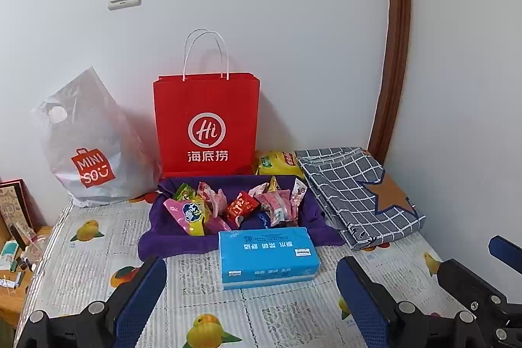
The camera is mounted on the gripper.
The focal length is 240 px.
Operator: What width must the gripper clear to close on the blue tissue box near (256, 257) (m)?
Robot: 0.092 m.
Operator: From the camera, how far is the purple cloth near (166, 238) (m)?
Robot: 0.396 m.
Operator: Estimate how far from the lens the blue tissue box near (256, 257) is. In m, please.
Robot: 0.350 m.
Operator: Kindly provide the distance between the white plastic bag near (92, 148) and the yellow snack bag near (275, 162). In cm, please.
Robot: 46.0 cm.
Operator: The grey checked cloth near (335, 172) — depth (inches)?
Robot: 24.9 in.
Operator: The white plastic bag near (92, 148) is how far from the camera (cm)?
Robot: 40.8 cm.
